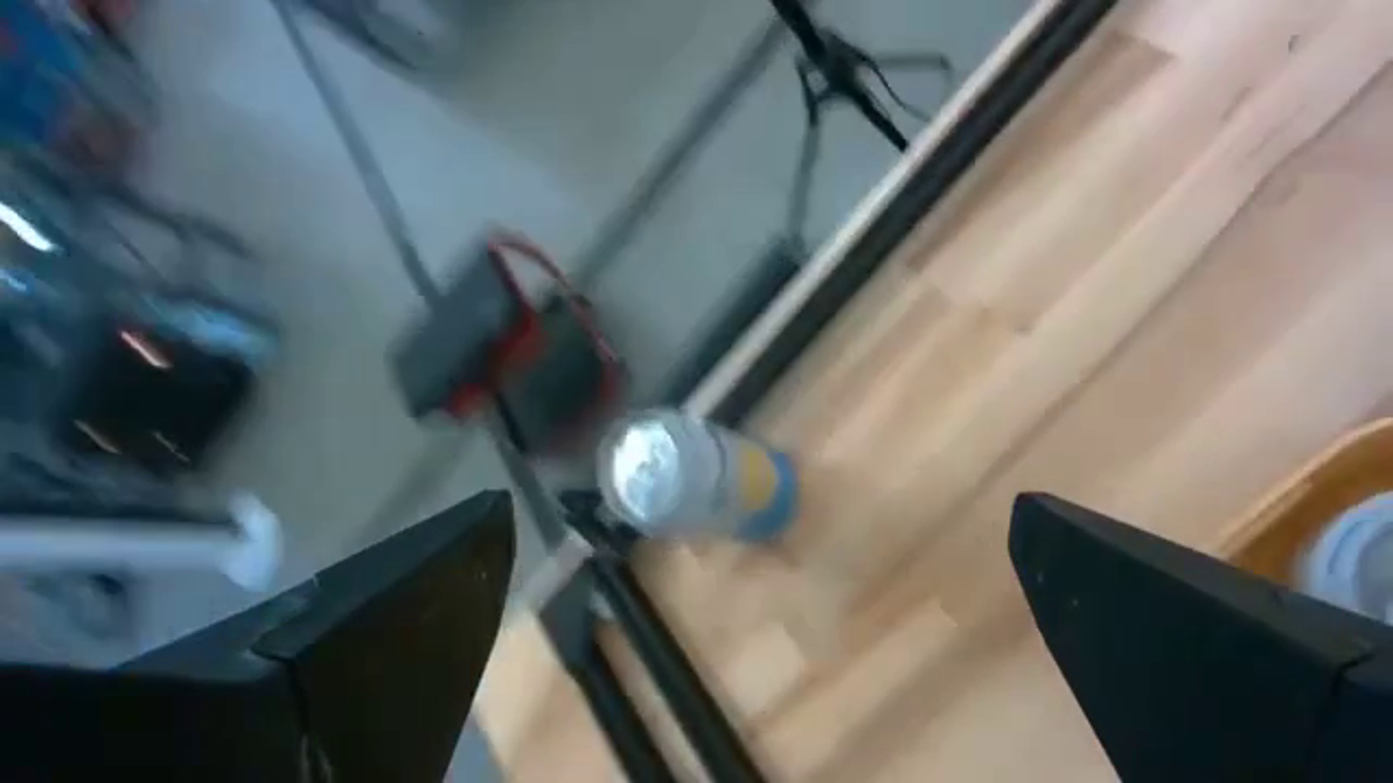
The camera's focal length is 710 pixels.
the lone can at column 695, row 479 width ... 6.4 centimetres
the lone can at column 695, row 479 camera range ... 35.1 centimetres
